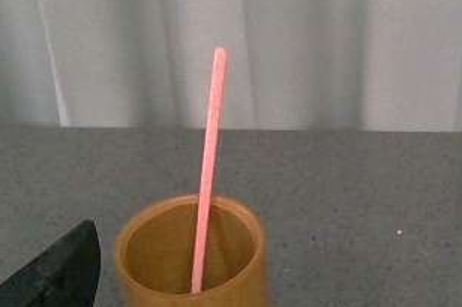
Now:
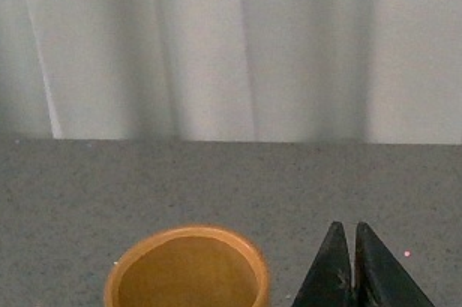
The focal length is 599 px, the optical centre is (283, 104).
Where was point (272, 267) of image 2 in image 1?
[271, 242]
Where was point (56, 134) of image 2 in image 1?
[63, 122]
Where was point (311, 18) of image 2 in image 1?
[308, 9]
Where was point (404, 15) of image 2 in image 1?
[397, 6]
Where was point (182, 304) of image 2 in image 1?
[185, 269]
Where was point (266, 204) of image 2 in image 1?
[265, 186]
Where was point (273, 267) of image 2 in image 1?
[272, 243]
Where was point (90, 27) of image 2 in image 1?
[97, 18]
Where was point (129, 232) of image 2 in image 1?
[134, 212]
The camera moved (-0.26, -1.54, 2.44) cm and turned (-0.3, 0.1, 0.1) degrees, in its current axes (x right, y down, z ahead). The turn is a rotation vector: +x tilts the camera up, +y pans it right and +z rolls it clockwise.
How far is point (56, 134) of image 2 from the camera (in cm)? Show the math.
In image 1: (63, 122)
Lens distortion: small
With the camera's turn undone = (63, 122) rotated by (0.3, -0.1, -0.1) degrees = (62, 119)
Shift in y = 119 − 134 = -15 px
Pixels from centre = 119 − 104 = 15 px
Depth = (focal length × move down − pixels from centre × move ahead) ÷ shift = (599 × (-1.54) − 15 × 2.44) ÷ (-15) = (-922.46 − 36.6) ÷ (-15) = -959.06 ÷ (-15) = 63.9 cm
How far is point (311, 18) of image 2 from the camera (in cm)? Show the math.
In image 1: (308, 9)
Lens distortion: small
With the camera's turn undone = (308, 9) rotated by (0.3, -0.1, -0.1) degrees = (307, 6)
Shift in y = 6 − 18 = -12 px
Pixels from centre = 6 − 104 = -98 px
Depth = (focal length × move down − pixels from centre × move ahead) ÷ shift = (599 × (-1.54) − (-98) × 2.44) ÷ (-12) = (-922.46 − (-239.12)) ÷ (-12) = -683.34 ÷ (-12) = 56.9 cm
